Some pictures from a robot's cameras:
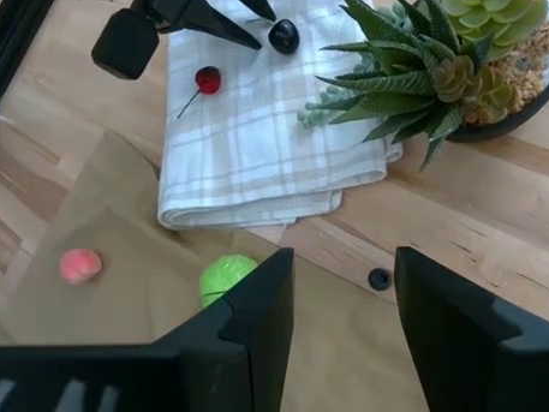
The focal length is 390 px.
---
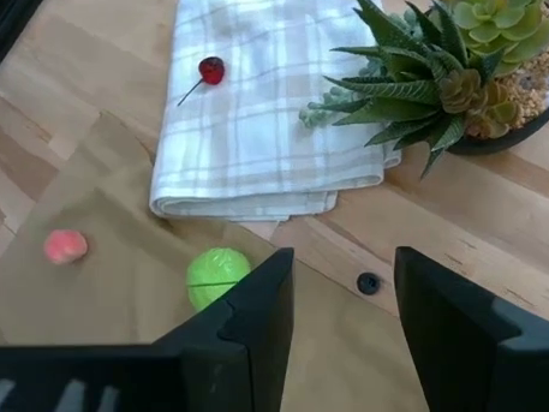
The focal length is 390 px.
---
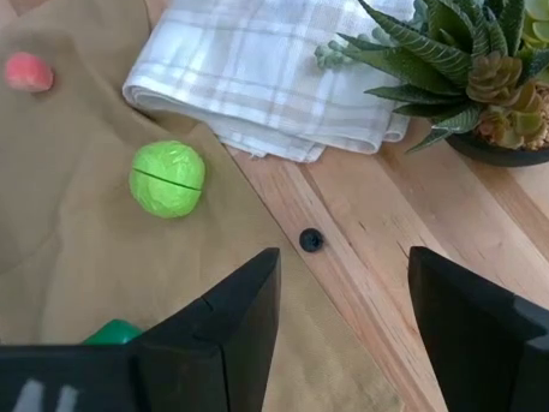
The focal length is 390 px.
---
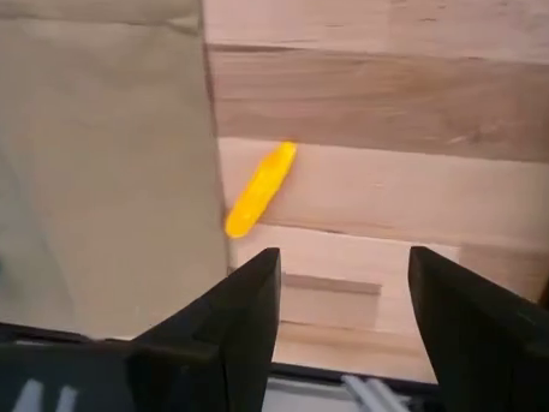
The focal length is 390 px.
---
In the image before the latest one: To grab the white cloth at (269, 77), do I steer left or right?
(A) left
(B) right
(A) left
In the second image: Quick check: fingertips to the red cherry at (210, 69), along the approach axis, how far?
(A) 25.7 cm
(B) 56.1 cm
(A) 25.7 cm
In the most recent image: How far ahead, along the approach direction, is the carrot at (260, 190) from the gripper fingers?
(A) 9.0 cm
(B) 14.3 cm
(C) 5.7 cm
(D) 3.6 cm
(A) 9.0 cm
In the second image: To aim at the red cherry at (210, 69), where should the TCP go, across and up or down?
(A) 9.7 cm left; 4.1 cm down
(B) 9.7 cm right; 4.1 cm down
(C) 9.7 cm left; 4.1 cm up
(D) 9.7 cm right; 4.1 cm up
(C) 9.7 cm left; 4.1 cm up
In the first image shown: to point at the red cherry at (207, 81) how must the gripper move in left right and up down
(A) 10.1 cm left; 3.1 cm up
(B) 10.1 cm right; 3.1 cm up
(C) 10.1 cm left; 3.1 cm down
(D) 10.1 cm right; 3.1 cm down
(A) 10.1 cm left; 3.1 cm up
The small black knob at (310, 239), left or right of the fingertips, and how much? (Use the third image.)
1.1 cm left
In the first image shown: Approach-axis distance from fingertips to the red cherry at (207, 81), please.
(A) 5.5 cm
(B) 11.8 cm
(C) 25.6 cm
(C) 25.6 cm
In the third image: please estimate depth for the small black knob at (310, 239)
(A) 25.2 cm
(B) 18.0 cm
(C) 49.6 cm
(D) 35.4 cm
(A) 25.2 cm
